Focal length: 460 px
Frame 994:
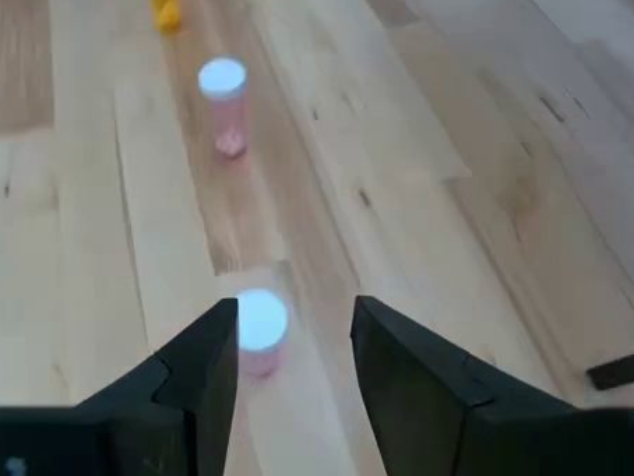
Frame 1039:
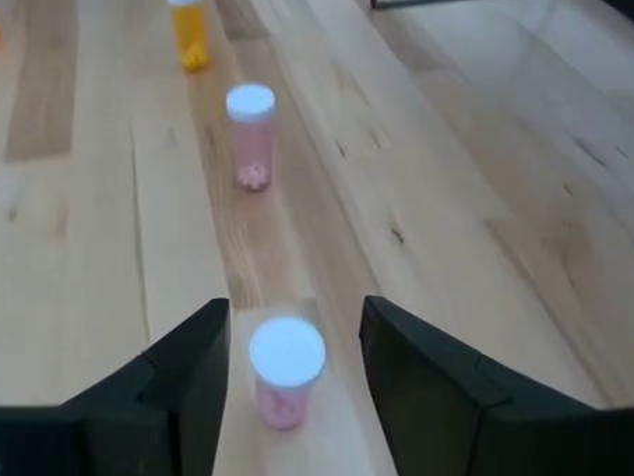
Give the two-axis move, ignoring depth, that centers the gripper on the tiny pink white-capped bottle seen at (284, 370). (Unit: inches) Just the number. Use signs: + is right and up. (0.0, -1.6)
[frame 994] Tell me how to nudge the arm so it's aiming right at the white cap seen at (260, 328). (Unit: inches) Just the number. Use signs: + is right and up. (-0.3, -1.8)
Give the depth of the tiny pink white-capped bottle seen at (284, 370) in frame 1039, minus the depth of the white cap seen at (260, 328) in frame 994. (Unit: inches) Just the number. -1.3
